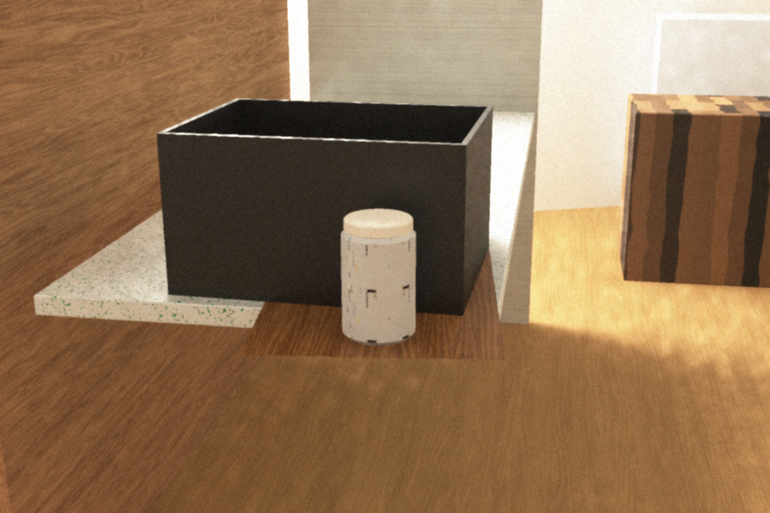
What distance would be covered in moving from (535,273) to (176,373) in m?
1.61

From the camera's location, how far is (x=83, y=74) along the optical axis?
1.62m

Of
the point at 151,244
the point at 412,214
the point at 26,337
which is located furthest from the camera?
the point at 151,244

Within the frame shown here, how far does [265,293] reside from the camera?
4.362 feet

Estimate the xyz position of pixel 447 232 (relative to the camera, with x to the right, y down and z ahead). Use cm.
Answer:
(7.7, -2.9, 125.3)

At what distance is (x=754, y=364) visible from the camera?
266.9 cm

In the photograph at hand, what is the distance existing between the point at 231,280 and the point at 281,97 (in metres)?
1.53

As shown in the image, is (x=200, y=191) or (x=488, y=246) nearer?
(x=200, y=191)

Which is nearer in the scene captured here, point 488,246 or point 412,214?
point 412,214

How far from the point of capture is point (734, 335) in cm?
286.3

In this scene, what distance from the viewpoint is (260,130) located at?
5.162 ft

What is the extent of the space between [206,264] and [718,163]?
2.24 meters

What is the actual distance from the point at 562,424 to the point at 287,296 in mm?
1202

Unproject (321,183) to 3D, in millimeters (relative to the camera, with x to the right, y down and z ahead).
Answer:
(-80, -91, 1268)

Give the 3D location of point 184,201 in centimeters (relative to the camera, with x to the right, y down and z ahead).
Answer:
(-26.1, -7.2, 131.4)

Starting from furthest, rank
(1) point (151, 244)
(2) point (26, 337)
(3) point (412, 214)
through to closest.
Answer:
1. (1) point (151, 244)
2. (2) point (26, 337)
3. (3) point (412, 214)

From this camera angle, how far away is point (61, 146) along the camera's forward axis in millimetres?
1562

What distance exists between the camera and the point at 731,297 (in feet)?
10.37

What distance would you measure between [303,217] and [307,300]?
11.2 cm

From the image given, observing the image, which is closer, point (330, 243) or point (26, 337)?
point (330, 243)

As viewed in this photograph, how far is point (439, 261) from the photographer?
4.153 ft

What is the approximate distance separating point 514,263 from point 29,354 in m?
1.68

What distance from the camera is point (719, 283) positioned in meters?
3.27
